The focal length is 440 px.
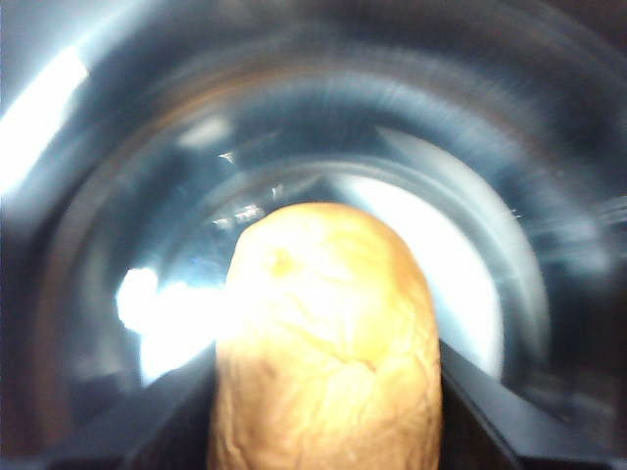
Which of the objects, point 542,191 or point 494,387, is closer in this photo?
point 494,387

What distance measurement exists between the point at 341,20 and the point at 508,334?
4.25 inches

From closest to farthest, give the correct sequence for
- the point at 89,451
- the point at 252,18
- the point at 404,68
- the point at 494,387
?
the point at 89,451, the point at 494,387, the point at 252,18, the point at 404,68

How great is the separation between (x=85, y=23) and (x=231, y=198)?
7.2cm

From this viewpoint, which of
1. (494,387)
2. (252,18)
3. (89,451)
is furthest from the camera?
(252,18)

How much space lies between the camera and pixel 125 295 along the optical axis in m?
0.150

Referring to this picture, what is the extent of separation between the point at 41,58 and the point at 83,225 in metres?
0.060

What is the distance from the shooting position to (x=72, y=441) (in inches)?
2.77

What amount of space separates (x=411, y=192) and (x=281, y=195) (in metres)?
0.045

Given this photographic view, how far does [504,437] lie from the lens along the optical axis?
0.234 feet

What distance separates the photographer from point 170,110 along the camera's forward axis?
0.429 ft

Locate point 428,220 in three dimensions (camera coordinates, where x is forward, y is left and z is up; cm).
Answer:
(15.5, -3.7, 0.4)

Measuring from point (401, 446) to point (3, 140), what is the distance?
0.105 m

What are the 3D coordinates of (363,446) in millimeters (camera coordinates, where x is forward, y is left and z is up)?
(82, -8, -39)

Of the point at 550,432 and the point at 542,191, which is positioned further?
the point at 542,191

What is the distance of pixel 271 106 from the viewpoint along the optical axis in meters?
0.141

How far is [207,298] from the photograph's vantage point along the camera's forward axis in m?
0.156

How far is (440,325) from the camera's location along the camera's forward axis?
0.488 feet

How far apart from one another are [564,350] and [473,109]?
0.253 feet

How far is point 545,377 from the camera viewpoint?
0.137 m

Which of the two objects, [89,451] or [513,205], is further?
[513,205]

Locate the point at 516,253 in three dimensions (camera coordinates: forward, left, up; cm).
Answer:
(14.1, -6.2, -0.6)

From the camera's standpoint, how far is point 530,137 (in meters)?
0.128
